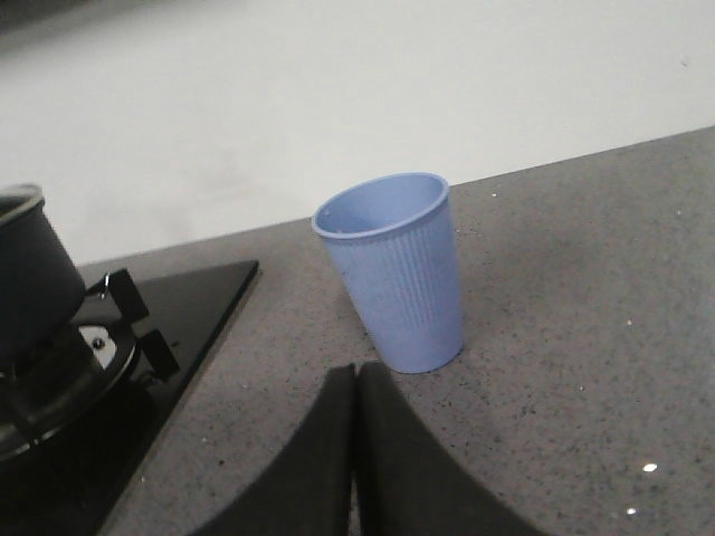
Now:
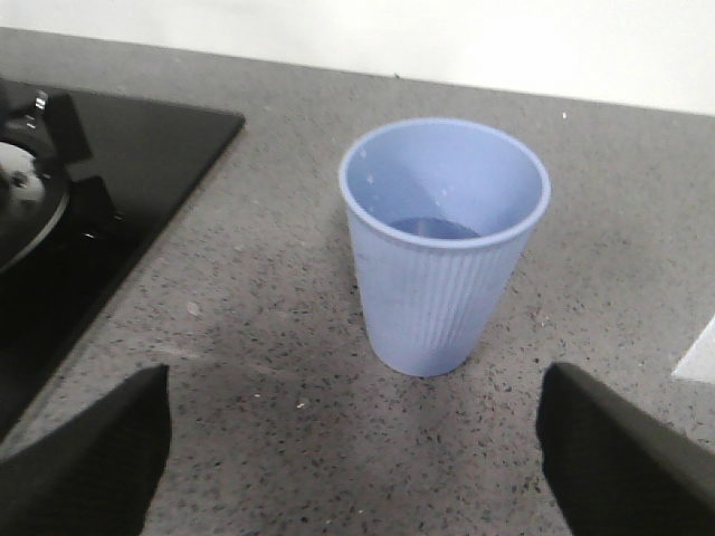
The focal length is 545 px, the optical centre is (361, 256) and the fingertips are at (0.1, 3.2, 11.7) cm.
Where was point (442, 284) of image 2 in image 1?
[399, 264]
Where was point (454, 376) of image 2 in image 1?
[453, 364]
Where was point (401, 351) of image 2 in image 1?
[401, 346]
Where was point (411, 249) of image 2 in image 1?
[367, 243]
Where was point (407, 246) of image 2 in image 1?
[362, 241]
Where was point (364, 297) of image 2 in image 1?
[361, 313]
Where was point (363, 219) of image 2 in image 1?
[330, 237]
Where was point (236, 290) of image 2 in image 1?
[275, 363]
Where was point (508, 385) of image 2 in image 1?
[497, 356]
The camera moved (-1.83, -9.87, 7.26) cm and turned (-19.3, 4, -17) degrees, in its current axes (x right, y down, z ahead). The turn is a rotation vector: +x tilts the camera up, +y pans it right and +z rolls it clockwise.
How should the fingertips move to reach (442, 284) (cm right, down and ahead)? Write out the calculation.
In image 1: (399, 264)
Lens distortion: small
Without the rotation = (399, 264) rotated by (19.3, -4, 17) degrees = (386, 83)
Parallax in y = 83 − 284 = -201 px
Pixels from centre = 83 − 256 = -173 px
Depth = (focal length × move down − pixels from centre × move ahead) / parallax = (545 × (-9.87) − (-173) × 7.26) / (-201) = (-5379.15 − (-1255.98)) / (-201) = -4123.17 / (-201) = 20.5 cm
Right of the camera = (x − centre x) × depth / focal length = (442 − 361) × 20.5 / 545 = 3.0 cm
Down from the camera = (y − centre y) × depth / focal length = (284 − 256) × 20.5 / 545 = 1.1 cm
From the fingertips = (right, down, depth) − fingertips = (3.0, 1.1, 20.5) − (0.1, 3.2, 11.7) = (2.9, -2.1, 8.8) cm
If I closed now, would that point be between the fingertips? no
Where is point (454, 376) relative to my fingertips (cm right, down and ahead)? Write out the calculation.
In image 1: (453, 364)
Lens distortion: small
Without the rotation = (453, 364) rotated by (19.3, -4, 17) degrees = (406, 197)
Parallax in y = 197 − 376 = -179 px
Pixels from centre = 197 − 256 = -59 px
Depth = (focal length × move down − pixels from centre × move ahead) / parallax = (545 × (-9.87) − (-59) × 7.26) / (-179) = (-5379.15 − (-428.34)) / (-179) = -4950.81 / (-179) = 27.7 cm
Right of the camera = (x − centre x) × depth / focal length = (454 − 361) × 27.7 / 545 = 4.7 cm
Down from the camera = (y − centre y) × depth / focal length = (376 − 256) × 27.7 / 545 = 6.1 cm
From the fingertips = (right, down, depth) − fingertips = (4.7, 6.1, 27.7) − (0.1, 3.2, 11.7) = (4.6, 2.9, 16.0) cm
If I closed now, would that point be between the fingertips? no
